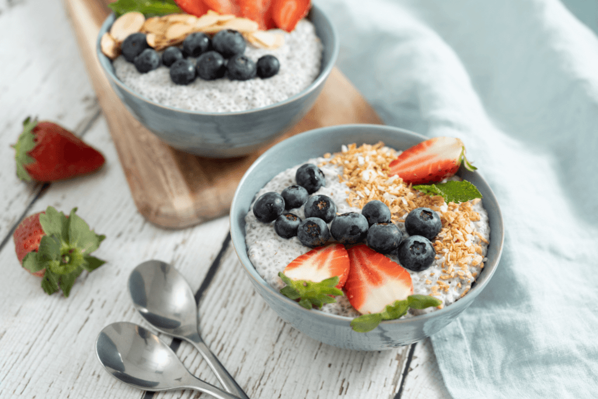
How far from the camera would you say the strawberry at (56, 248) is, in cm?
About 30.4 cm.
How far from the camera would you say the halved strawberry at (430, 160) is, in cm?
About 30.4 cm.
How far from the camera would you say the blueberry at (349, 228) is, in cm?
About 27.6 cm.
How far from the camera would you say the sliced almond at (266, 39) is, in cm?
About 35.6 cm.
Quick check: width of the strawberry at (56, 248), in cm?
About 3.9 cm.
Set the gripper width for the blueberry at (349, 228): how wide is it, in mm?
About 16 mm.
